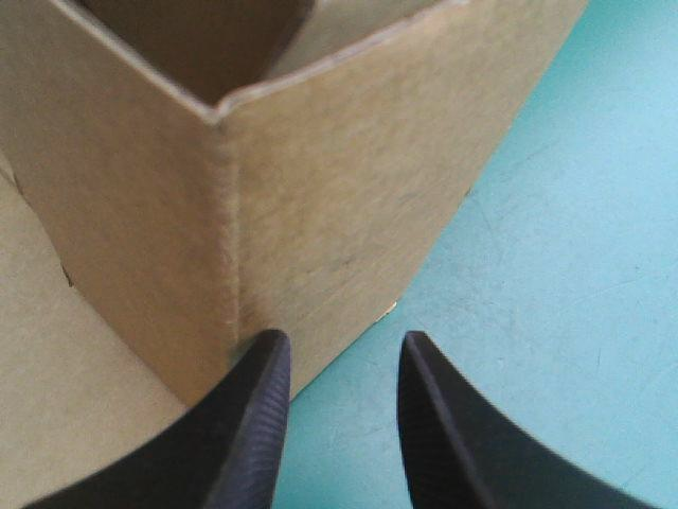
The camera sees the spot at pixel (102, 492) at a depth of 6 centimeters.
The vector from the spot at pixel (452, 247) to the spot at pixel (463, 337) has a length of 5 centimeters.
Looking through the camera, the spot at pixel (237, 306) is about 10 centimeters away.
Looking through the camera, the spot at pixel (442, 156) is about 13 centimeters away.
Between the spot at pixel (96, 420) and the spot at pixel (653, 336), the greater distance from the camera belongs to the spot at pixel (653, 336).
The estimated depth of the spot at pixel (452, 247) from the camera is 26 centimeters.
